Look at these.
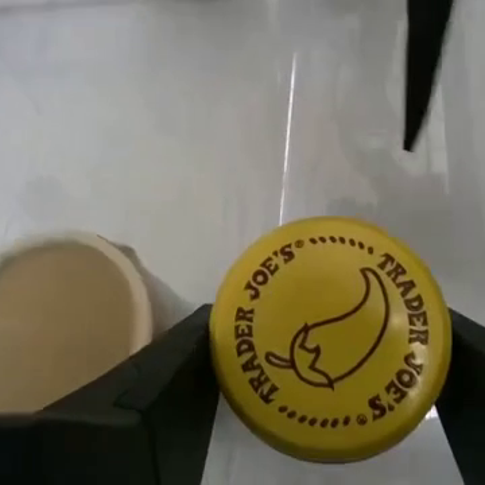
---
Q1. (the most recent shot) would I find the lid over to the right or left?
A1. right

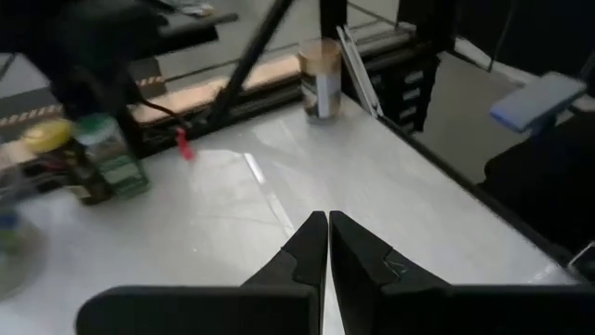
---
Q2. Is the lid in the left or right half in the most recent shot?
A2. left

